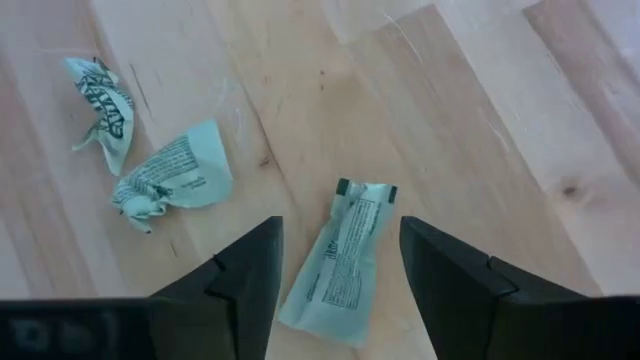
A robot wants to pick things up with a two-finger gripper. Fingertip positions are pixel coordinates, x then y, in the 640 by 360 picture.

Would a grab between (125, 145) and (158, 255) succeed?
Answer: No

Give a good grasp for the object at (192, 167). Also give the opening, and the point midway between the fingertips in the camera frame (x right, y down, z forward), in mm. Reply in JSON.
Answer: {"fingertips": [[84, 233], [273, 126]], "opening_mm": 88, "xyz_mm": [-56, 0, 130]}

